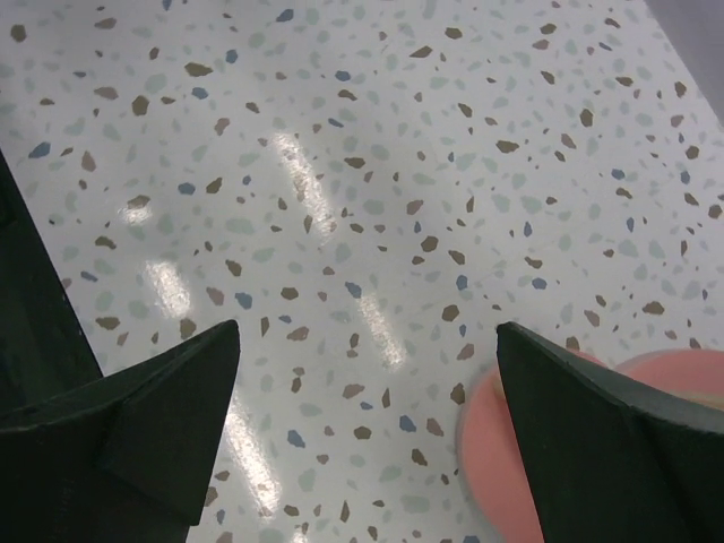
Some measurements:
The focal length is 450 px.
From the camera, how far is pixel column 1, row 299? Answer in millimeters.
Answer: 384 mm
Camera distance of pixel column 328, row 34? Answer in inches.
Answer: 18.4 in
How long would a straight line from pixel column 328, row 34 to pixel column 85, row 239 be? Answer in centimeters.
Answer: 31.7 cm
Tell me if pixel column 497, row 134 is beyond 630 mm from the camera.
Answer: no
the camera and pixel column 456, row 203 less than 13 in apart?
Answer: no
